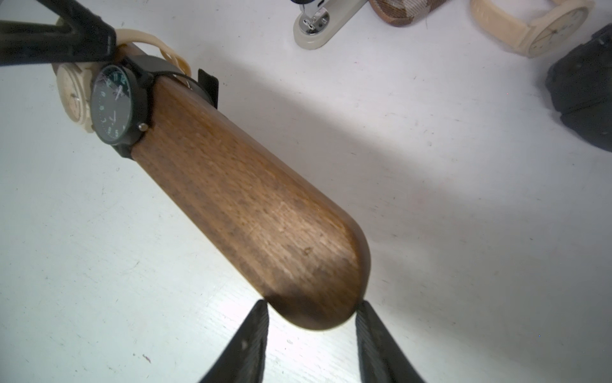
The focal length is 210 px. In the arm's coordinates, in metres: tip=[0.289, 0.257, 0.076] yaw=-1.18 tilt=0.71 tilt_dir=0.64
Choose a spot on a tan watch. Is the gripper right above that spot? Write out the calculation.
Tan watch: at (75, 73)
Going straight down, the gripper lands at: (309, 312)
Gap right in the image: about -0.128 m
Gap up in the image: about 0.112 m
Image right, in the arm's axes = (cos(yaw), sin(yaw)) = (cos(-1.18), sin(-1.18)) = (0.381, -0.925)
Image up, in the arm's axes = (-sin(yaw), cos(yaw)) = (0.925, 0.381)
Move = gap right * image right + gap up * image up = -0.128 * (0.381, -0.925) + 0.112 * (0.925, 0.381) = (0.055, 0.161) m
Target = tip + move = (0.289, 0.257) + (0.055, 0.161) = (0.344, 0.418) m
Length of the move = sqrt(0.055^2 + 0.161^2) = 0.170 m
Lined up (within 0.02 m)? 0.170 >= 0.02, so no
